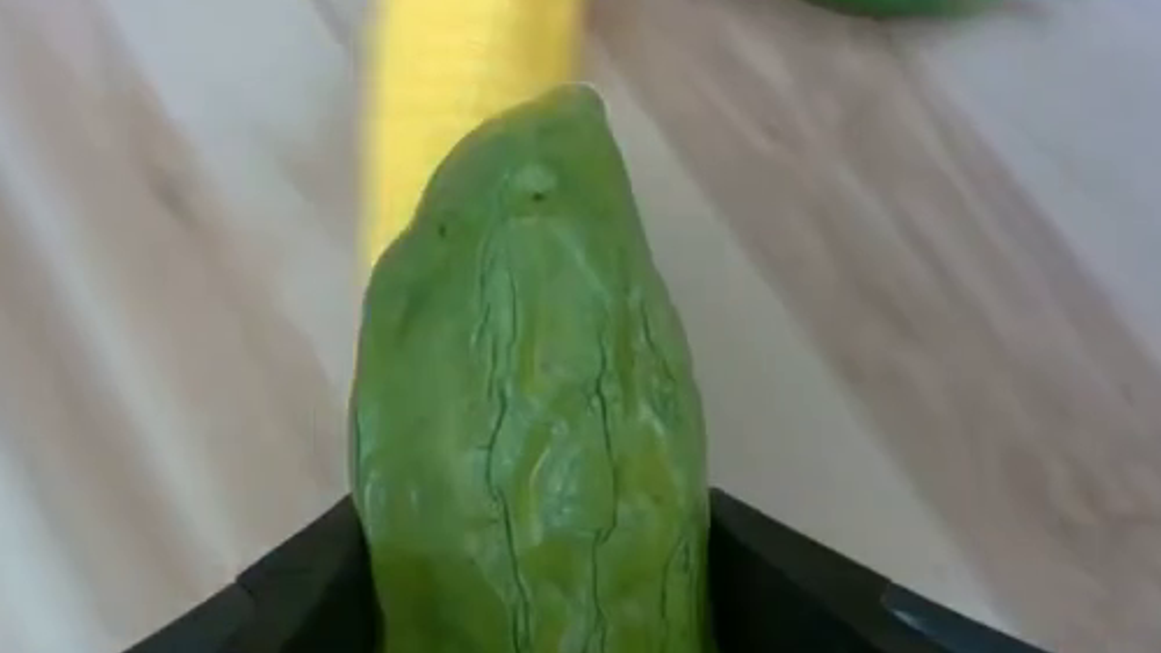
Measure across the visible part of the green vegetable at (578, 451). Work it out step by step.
Actual span ~ 3.9 cm
Edge pixels: (354, 472), (705, 440)
Apparent span = sqrt((705 - 354)**2 + (472 - 440)**2) = 352 px
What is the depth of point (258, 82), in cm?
17.1
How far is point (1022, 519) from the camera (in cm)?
13.5
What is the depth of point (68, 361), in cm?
17.9
